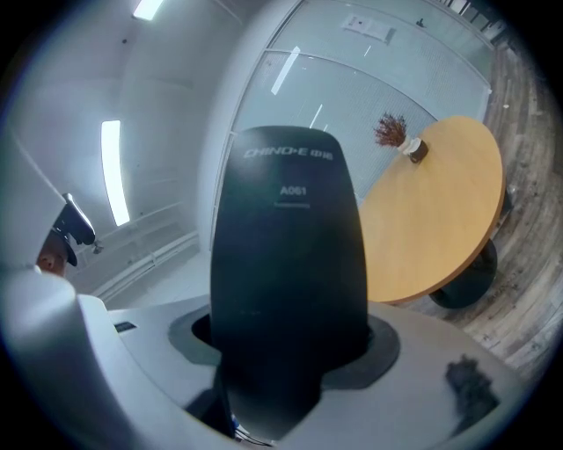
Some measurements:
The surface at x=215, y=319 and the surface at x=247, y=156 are 12 centimeters apart.
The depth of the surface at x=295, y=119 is 108 centimeters.
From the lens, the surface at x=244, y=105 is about 118 centimeters away.
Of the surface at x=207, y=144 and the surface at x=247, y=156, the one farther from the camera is the surface at x=207, y=144.
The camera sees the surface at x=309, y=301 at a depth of 7 centimeters.
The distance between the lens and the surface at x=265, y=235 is 8 centimeters.
